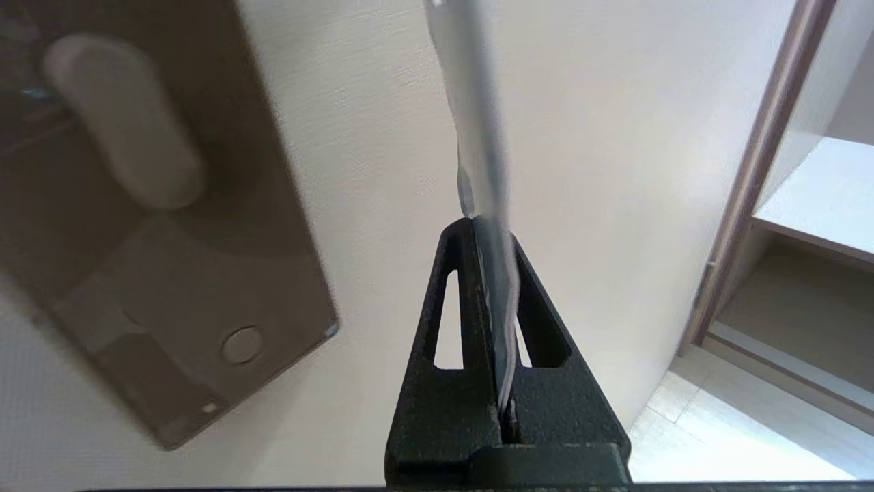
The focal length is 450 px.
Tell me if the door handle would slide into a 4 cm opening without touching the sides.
yes
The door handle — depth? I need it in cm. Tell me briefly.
12.8 cm or so.
